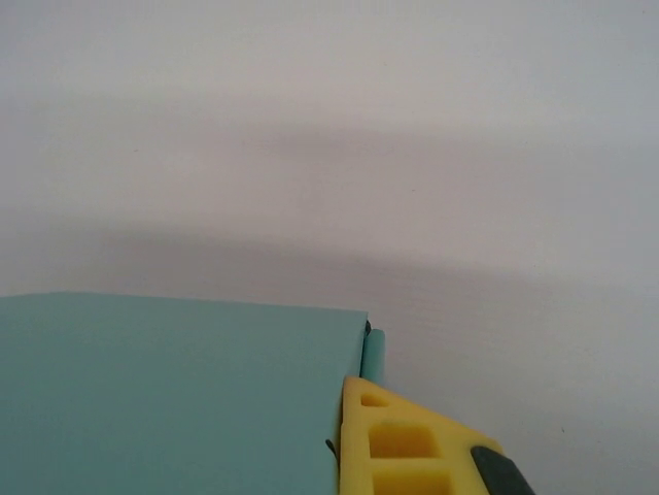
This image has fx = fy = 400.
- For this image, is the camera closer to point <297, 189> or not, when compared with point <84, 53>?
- Yes
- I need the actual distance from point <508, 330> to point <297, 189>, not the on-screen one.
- 13.7 centimeters
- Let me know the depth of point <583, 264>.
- 18.6 centimeters
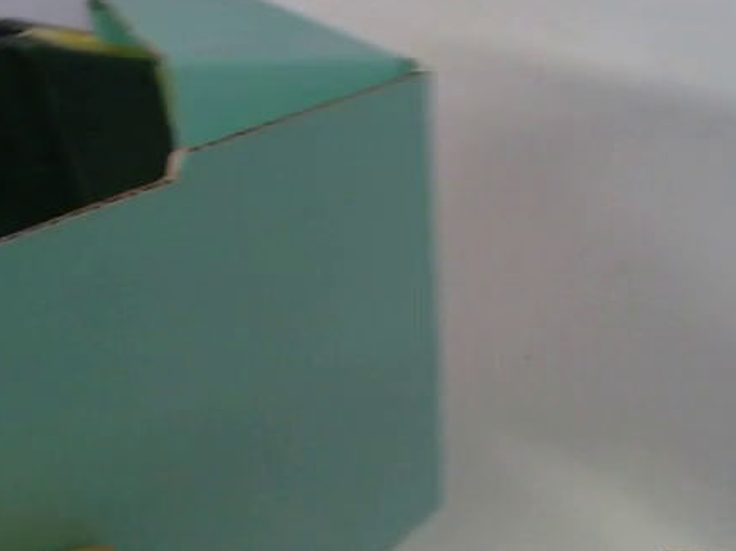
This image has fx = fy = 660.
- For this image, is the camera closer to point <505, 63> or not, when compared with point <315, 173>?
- No
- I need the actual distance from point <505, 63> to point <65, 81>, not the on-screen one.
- 25.8 centimeters
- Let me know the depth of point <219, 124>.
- 11.0 centimeters
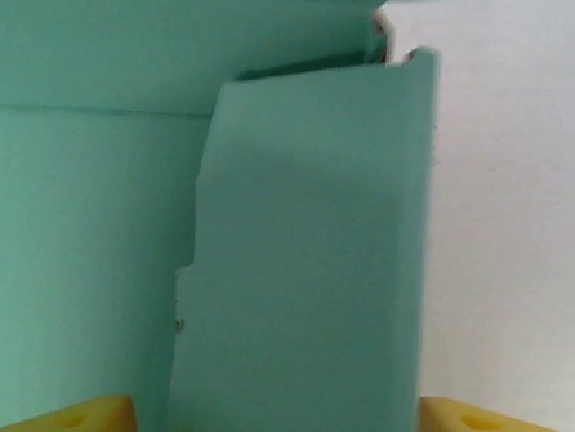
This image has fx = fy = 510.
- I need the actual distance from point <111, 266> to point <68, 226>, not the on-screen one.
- 1.3 centimeters
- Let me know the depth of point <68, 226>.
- 11.0 centimeters
